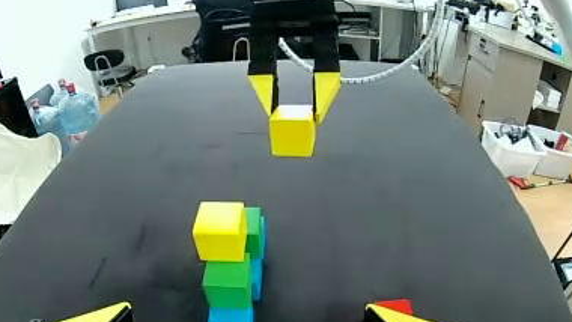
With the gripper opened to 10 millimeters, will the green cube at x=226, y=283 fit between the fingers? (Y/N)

N.

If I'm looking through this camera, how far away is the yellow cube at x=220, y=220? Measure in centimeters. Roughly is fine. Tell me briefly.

The depth of the yellow cube at x=220, y=220 is 21 centimeters.

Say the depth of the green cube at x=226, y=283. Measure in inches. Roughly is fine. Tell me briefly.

The depth of the green cube at x=226, y=283 is 8 inches.

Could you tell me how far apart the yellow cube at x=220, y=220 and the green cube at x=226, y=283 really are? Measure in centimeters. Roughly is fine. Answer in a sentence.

The actual distance between the yellow cube at x=220, y=220 and the green cube at x=226, y=283 is close to 4 centimeters.

